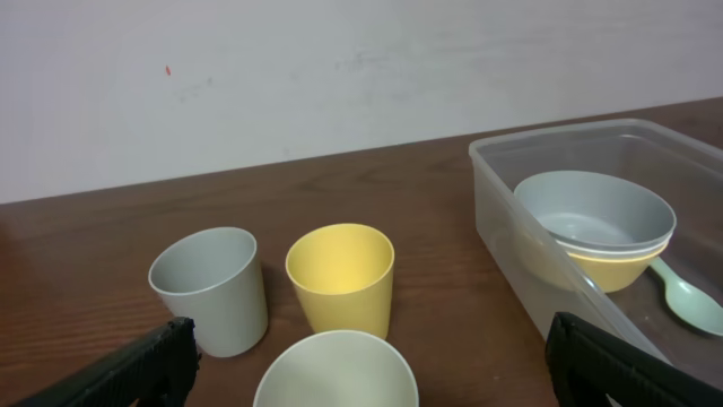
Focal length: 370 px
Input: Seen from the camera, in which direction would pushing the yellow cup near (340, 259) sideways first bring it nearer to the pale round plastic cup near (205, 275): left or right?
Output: left
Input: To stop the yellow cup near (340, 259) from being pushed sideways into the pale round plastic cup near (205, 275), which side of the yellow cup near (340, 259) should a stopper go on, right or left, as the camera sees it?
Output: left
